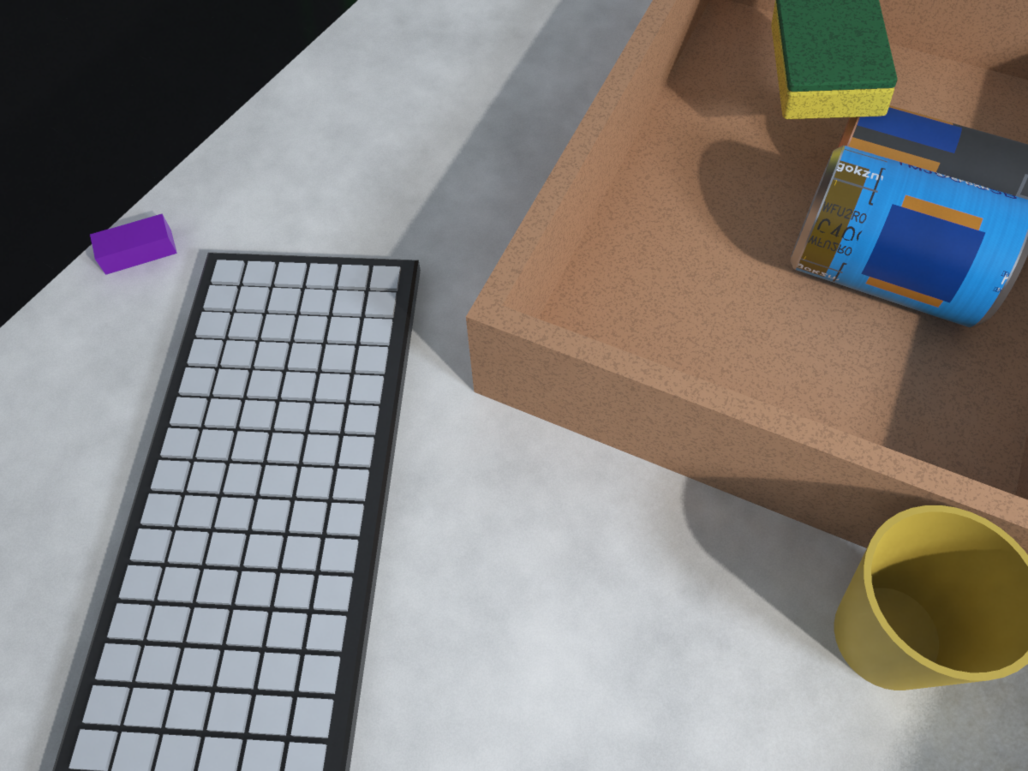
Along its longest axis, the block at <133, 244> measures 1.9 in.
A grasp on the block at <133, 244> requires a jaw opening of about 1.0 in.
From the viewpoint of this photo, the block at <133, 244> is 20.8 in away.
